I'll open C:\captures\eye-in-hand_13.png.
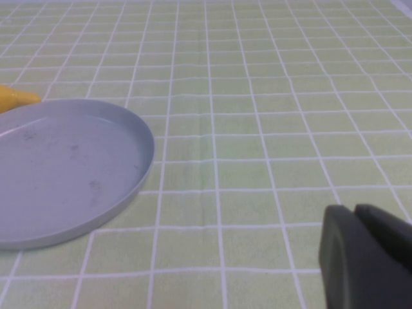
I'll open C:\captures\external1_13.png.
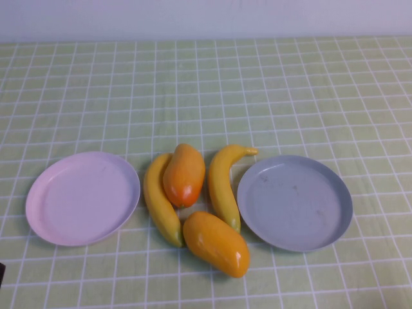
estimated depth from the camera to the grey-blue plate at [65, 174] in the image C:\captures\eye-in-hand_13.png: 14.3 inches
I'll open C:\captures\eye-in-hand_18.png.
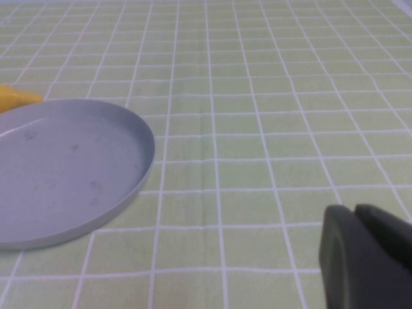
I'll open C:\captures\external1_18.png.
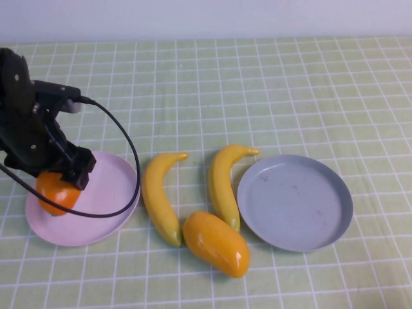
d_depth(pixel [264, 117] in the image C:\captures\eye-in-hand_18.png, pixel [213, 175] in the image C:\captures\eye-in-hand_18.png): 3.2 inches
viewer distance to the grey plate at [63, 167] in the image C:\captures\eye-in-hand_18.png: 14.6 inches
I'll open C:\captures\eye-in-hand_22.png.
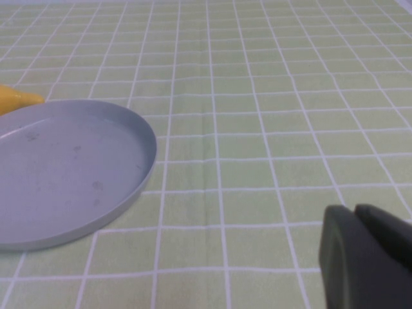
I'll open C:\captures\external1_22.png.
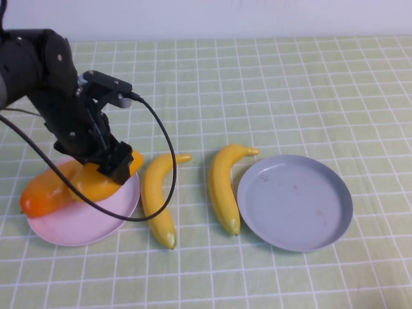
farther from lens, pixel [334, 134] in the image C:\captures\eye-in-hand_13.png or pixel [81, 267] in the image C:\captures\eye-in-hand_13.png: pixel [334, 134] in the image C:\captures\eye-in-hand_13.png
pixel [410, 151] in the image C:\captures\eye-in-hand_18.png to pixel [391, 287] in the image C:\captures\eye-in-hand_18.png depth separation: 12.5 inches
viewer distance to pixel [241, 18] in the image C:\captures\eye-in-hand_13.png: 28.3 inches
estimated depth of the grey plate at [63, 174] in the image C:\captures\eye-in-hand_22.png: 14.4 inches
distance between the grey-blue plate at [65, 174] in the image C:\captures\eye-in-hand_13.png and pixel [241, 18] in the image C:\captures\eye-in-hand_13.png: 19.3 inches
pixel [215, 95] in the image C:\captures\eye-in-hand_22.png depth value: 19.1 inches
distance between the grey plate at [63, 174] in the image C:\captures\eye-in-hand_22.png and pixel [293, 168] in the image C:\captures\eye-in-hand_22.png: 8.4 inches
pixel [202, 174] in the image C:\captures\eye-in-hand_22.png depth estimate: 14.4 inches
